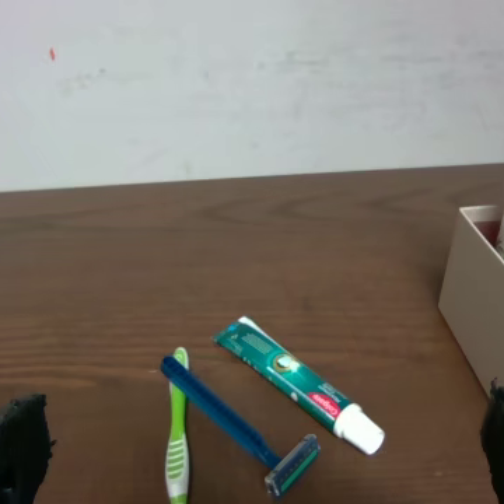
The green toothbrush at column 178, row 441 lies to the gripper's left.
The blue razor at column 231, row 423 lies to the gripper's left.
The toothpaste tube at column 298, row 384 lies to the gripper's right.
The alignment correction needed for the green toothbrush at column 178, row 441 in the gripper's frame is 0.044 meters left and 0.138 meters down.
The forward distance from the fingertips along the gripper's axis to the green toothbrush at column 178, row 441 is 0.113 meters.
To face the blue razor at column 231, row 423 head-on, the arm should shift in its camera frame down.
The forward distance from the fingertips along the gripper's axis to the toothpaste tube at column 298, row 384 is 0.152 meters.
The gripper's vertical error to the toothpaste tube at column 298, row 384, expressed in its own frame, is 0.130 meters down.
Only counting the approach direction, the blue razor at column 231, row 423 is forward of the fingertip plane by 0.129 meters.
